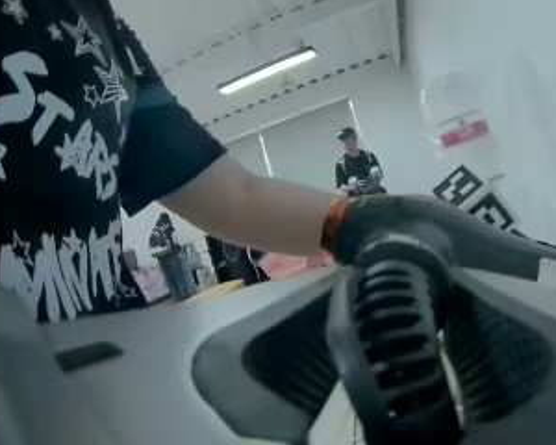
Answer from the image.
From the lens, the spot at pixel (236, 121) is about 202.1 inches away.
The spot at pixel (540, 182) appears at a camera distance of 31.2 inches.
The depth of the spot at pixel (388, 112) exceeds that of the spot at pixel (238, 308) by 149.7 inches.
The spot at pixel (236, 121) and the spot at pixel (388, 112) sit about 109.5 inches from each other.
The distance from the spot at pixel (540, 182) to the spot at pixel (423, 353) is 48.2 inches.
